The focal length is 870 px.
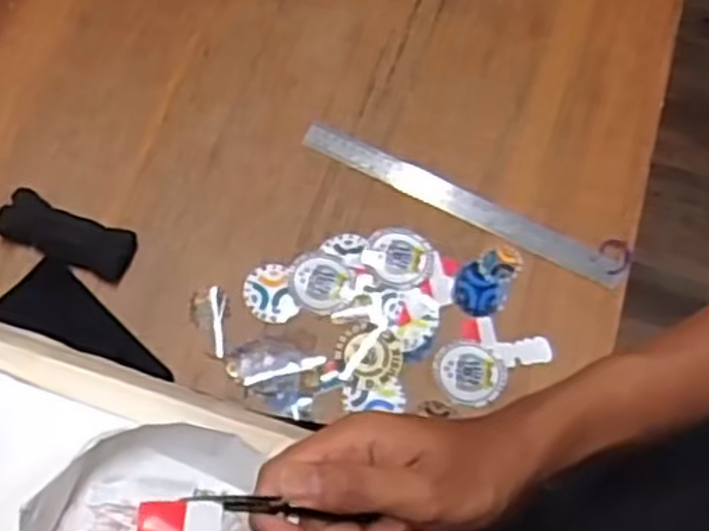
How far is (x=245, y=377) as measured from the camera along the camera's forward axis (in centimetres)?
77.8

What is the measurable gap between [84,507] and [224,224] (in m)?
0.34

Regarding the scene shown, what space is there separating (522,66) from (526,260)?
0.720ft

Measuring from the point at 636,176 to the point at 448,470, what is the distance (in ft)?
1.84

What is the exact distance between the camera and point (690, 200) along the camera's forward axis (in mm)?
1729

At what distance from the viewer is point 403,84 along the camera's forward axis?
2.875 ft

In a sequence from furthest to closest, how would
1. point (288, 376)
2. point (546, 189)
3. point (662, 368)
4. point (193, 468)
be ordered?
point (546, 189) > point (288, 376) > point (193, 468) > point (662, 368)

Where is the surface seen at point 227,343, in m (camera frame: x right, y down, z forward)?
(-0.115, 0.070, 0.782)

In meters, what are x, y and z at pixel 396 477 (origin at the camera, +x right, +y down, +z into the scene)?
(0.018, 0.092, 0.380)

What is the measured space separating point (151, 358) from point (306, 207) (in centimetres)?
20.4

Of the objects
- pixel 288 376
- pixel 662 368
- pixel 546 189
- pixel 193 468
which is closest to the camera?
pixel 662 368

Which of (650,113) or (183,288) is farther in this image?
(650,113)

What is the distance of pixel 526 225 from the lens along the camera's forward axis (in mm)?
832

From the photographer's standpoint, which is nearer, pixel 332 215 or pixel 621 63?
pixel 332 215

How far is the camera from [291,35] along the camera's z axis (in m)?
0.89

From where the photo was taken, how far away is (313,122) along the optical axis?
2.844 ft

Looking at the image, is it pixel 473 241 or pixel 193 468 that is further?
pixel 473 241

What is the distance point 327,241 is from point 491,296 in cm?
16.1

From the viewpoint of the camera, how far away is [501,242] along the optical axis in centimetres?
82.8

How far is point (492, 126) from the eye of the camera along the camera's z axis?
2.876 feet

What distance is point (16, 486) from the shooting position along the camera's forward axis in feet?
1.90

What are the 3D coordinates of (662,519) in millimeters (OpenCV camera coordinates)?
(154, 127, 441)

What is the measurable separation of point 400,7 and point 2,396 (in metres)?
0.56
